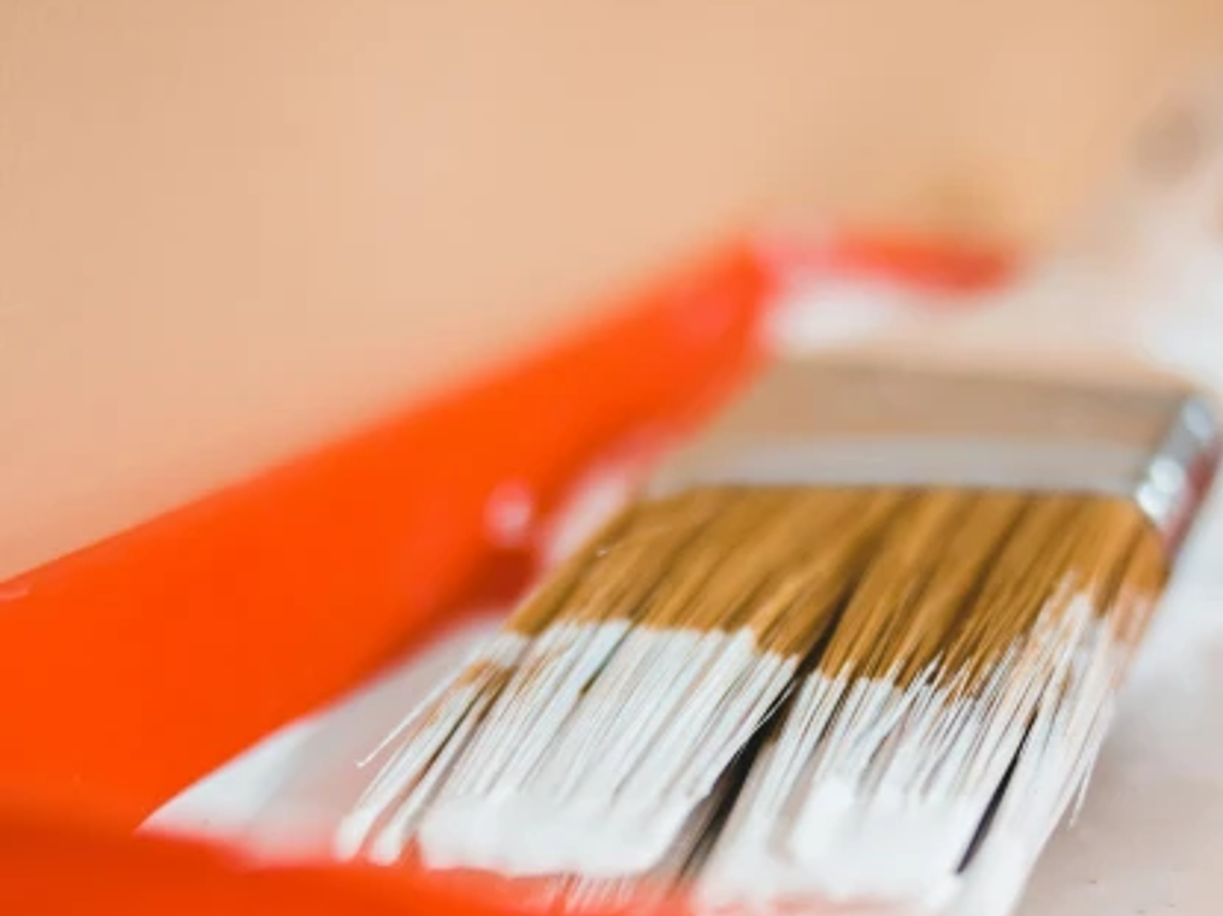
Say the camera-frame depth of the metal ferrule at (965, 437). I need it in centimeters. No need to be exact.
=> About 39 cm
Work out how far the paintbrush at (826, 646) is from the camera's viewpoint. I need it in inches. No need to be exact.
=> About 13 in
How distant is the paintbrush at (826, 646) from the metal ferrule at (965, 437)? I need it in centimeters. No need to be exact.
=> About 6 cm
